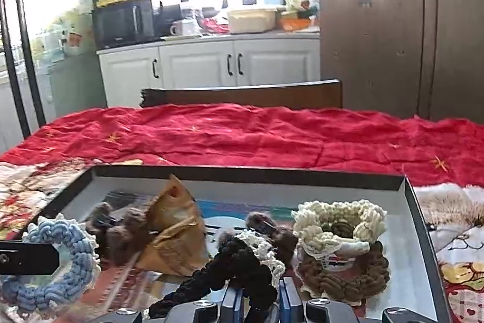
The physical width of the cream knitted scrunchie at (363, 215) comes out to 2.6 inches.
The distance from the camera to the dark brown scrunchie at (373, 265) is 9.1 inches.
